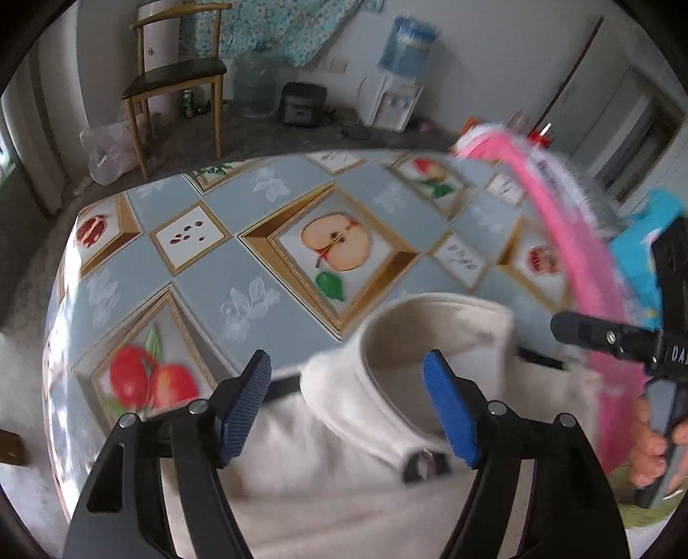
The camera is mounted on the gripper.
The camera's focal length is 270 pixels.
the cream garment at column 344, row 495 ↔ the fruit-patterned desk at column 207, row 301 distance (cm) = 18.0
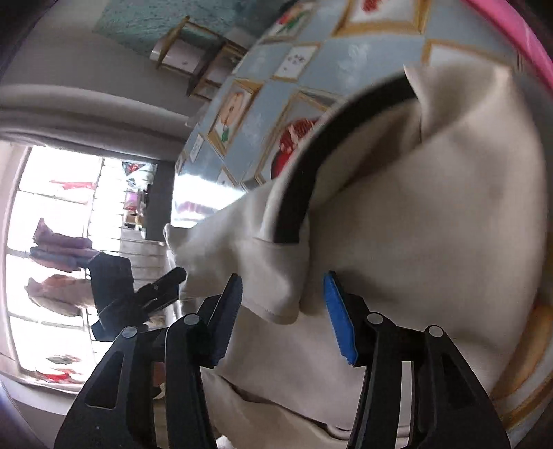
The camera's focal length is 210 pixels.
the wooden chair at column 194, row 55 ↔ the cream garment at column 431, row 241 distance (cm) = 183.9
